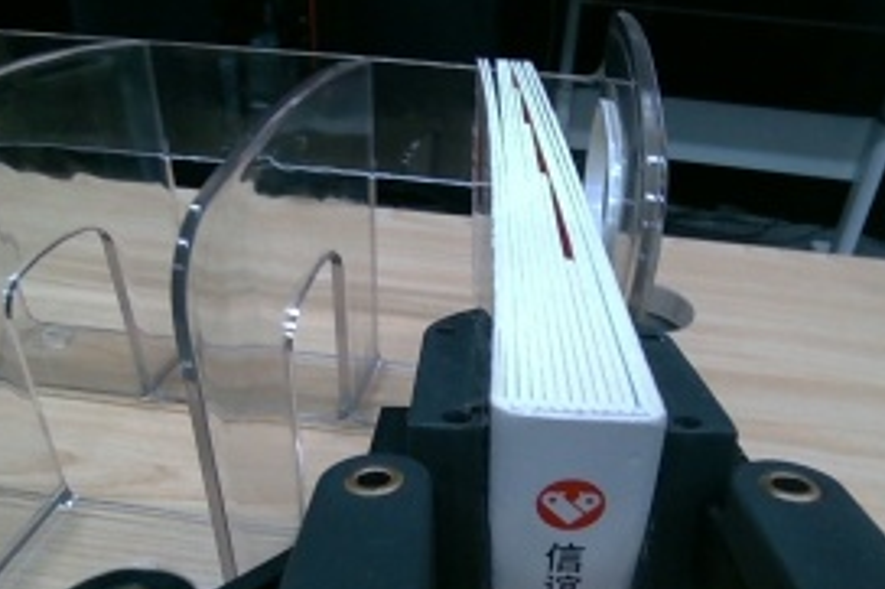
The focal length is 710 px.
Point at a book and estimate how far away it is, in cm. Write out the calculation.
Position in the image: (577, 418)
Edge pixels: (491, 401), (657, 401)
Size in the image = 657 - 491 = 166 px
Physical size ≈ 1.7 cm
Distance from the camera = focal length · physical size / size in the image = 710 · 1.7 / 166 = 7.3 cm
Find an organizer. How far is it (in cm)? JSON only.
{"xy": [102, 213], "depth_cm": 23.0}
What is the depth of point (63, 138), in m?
0.207
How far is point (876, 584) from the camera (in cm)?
5.9
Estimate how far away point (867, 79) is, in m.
1.544
